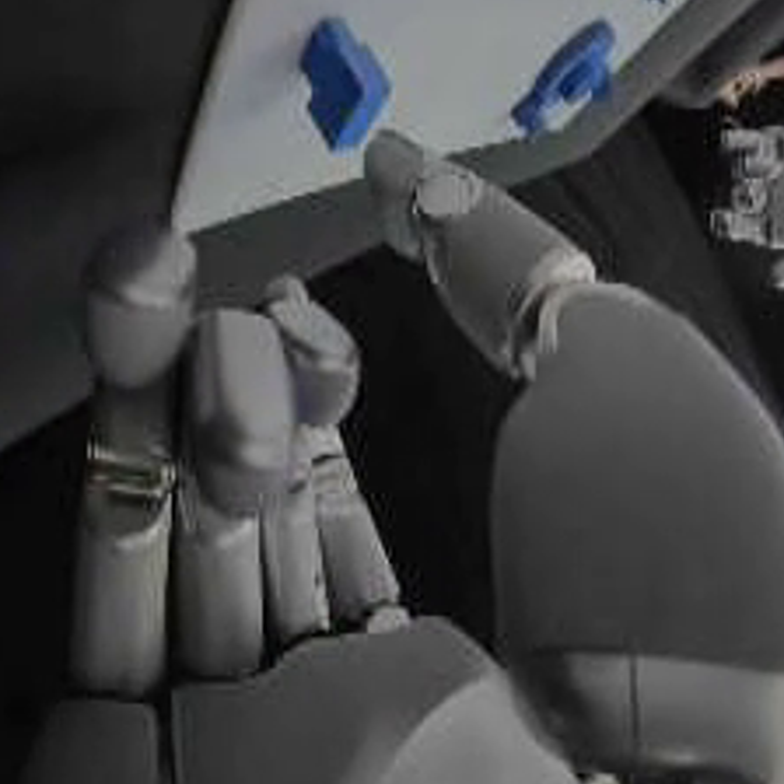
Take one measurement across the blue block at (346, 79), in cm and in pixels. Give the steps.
Physical size: about 2.0 cm
Opposite edges: (310, 102), (375, 61)
Apparent size = sqrt((375 - 310)^2 + (102 - 61)^2) = 77 px
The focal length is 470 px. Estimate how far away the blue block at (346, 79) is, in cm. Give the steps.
Depth = focal length * physical size / apparent size = 470 * 2.0 / 77 = 12.2 cm
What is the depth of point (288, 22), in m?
0.112
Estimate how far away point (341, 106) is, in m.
0.120
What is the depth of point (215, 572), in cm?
8.1
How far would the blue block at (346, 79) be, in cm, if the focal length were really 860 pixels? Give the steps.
Depth = focal length * physical size / apparent size = 860 * 2.0 / 77 = 22.3 cm
